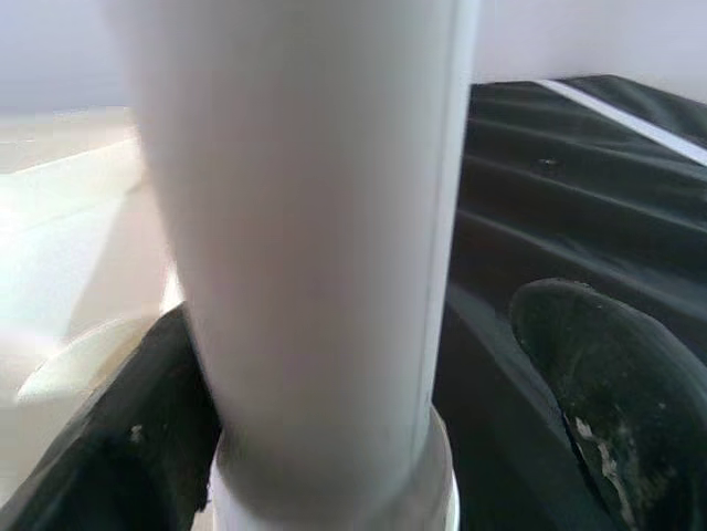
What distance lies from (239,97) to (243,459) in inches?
2.13

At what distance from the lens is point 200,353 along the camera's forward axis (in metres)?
0.067

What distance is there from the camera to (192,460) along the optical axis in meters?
0.066

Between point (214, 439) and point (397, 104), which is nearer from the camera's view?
point (397, 104)

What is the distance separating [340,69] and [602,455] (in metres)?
0.069

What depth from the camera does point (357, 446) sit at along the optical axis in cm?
6.2

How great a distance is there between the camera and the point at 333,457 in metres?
0.063

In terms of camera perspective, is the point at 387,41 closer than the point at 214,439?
Yes

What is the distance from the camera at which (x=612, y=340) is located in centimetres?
6.8

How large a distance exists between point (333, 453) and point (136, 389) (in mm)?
29

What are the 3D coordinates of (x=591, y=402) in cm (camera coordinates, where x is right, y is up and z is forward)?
(3.8, -2.3, 7.2)

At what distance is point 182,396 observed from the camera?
0.213 feet

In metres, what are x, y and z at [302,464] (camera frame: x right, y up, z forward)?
(-0.008, -0.030, 0.065)

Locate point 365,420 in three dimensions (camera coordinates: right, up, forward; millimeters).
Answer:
(1, -22, 60)

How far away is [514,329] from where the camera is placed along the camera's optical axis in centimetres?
10.0

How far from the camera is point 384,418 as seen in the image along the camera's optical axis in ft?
0.203

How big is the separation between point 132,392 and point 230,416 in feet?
0.047

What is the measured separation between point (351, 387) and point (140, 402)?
2.9cm

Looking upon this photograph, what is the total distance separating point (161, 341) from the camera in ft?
0.229

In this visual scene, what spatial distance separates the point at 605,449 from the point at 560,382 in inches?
0.54

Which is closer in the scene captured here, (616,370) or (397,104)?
(397,104)
